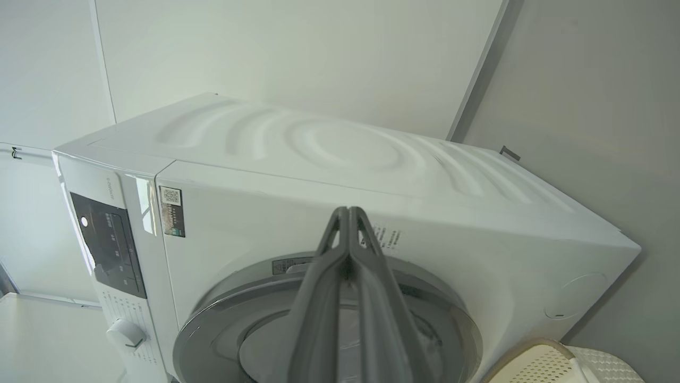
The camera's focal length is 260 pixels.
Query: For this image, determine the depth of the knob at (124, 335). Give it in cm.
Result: 39.1 centimetres
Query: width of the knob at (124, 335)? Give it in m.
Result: 0.052 metres
